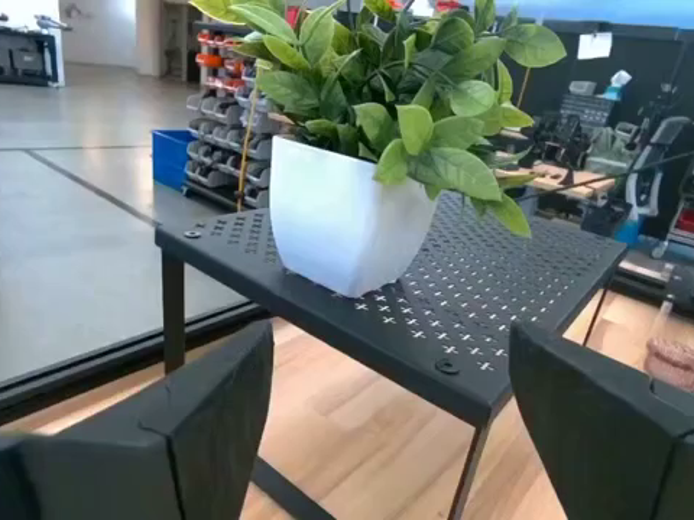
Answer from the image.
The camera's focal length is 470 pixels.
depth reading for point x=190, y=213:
3267 mm.
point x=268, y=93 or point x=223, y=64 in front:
Point x=268, y=93.
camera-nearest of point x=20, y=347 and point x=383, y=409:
Point x=383, y=409.
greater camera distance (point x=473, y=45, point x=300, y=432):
Point x=300, y=432.
